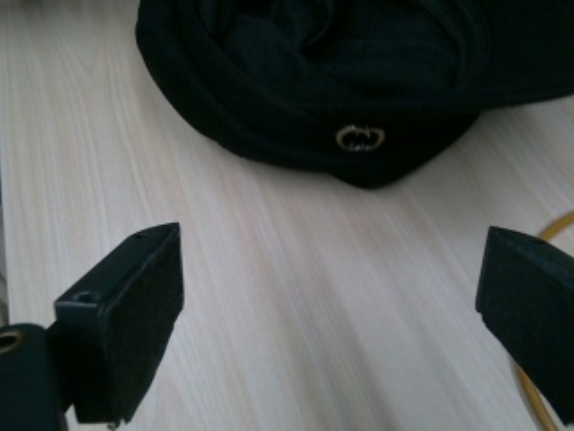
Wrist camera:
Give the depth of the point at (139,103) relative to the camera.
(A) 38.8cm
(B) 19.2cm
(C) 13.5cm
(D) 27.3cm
D
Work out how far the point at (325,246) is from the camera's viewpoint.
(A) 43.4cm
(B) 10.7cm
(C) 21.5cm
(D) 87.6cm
C
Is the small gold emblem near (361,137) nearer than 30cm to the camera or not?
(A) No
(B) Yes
B
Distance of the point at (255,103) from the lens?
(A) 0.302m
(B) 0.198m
B
